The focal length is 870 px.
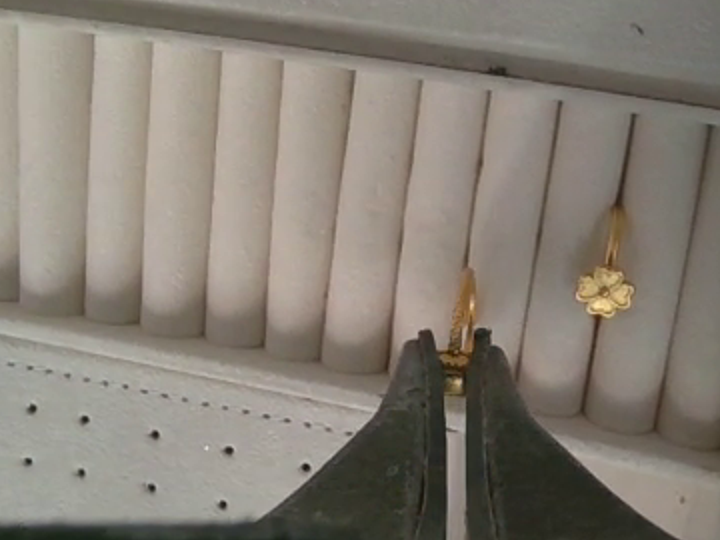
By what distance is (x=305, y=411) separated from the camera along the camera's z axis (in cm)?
17.1

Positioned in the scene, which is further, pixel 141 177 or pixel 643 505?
pixel 141 177

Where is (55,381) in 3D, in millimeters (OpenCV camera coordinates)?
(-62, 23, 187)

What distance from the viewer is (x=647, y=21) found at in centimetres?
13.0

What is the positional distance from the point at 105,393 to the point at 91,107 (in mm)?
58

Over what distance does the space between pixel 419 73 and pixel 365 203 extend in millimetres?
31

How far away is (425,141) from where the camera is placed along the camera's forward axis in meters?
0.159

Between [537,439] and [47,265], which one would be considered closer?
[537,439]

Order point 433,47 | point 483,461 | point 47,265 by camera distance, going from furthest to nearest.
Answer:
point 47,265 > point 433,47 > point 483,461

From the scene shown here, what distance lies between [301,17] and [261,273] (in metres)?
0.052

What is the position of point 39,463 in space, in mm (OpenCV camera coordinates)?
(-66, 40, 190)

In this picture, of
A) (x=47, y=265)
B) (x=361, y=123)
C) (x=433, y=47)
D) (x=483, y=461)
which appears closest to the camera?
(x=483, y=461)

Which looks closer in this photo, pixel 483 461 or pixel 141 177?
pixel 483 461

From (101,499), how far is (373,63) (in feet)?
0.354

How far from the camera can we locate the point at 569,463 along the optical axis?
0.090 m

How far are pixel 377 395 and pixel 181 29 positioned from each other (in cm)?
7.5

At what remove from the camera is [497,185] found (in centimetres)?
15.6

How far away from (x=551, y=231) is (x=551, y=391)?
0.099 ft

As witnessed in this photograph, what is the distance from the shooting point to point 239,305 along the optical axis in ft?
0.577

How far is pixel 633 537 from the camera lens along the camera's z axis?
0.224 feet

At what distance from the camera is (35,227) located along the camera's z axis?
7.36 inches

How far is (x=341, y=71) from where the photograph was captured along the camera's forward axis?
6.37 inches

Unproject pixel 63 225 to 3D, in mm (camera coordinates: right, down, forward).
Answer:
(-60, -9, 186)
